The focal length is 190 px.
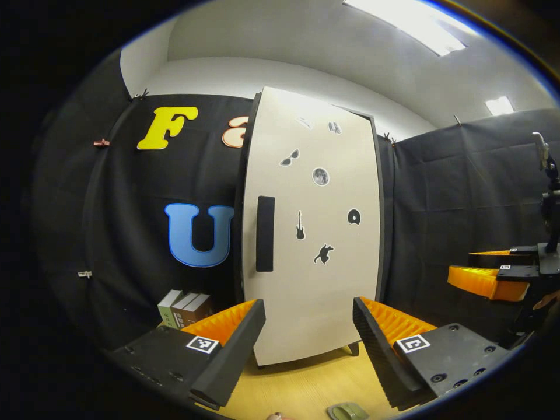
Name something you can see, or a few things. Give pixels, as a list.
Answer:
- closed cabinet door (309, 233)

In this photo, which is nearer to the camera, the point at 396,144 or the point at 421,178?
the point at 421,178

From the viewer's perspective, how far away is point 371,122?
503 mm

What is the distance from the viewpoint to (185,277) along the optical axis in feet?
2.396

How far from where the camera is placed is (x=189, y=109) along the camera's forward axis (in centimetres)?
84.0

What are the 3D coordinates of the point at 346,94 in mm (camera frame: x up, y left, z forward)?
(1229, -567, 1335)

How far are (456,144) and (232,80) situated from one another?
1.626m

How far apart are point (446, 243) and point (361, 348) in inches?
32.94

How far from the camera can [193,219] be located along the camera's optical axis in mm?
788

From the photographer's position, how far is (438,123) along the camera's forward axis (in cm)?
169.5

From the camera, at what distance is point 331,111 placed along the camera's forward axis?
1.471ft

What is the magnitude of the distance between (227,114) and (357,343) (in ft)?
4.442

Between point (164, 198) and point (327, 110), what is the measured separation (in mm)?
781

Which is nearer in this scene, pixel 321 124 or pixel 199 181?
pixel 321 124

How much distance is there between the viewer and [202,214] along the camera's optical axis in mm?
804

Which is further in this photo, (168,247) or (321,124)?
(168,247)

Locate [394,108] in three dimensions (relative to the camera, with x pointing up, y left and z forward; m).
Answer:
(1.363, -1.262, 1.549)

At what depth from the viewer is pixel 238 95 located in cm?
99.7
